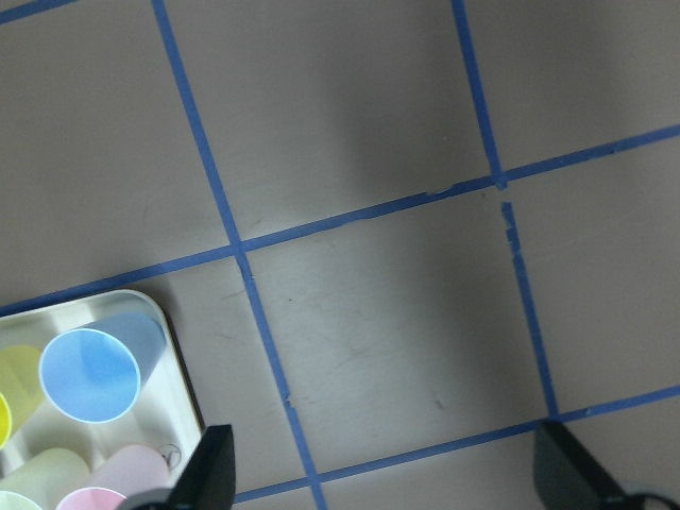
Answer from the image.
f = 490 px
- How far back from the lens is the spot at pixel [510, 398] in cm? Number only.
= 46.9
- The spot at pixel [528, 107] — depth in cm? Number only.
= 42.3
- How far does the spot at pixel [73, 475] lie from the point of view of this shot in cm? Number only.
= 44.6
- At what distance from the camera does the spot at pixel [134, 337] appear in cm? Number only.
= 39.4
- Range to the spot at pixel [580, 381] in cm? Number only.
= 46.6
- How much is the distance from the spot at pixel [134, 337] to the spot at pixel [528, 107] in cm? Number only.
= 38.0
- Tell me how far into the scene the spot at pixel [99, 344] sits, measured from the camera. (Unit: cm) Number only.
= 43.3
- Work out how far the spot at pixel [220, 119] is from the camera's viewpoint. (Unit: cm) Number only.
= 42.6
